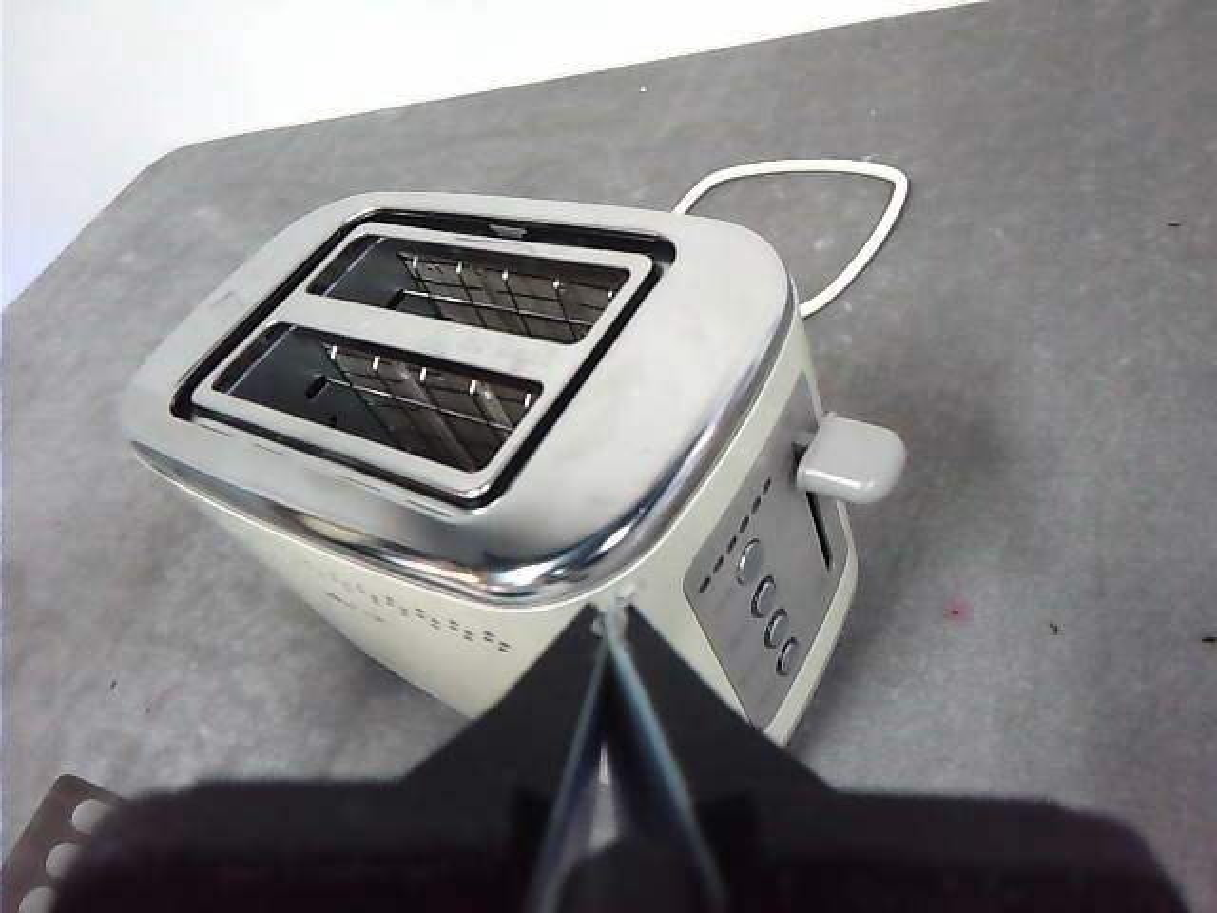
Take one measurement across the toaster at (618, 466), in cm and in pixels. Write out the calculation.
Physical size ≈ 27.1 cm
Opposite edges: (126, 426), (888, 488)
Size in pixels = √((888 - 126)² + (488 - 426)²) = 765 px
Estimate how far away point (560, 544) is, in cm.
21.8
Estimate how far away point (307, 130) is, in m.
0.94
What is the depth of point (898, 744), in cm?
33.7
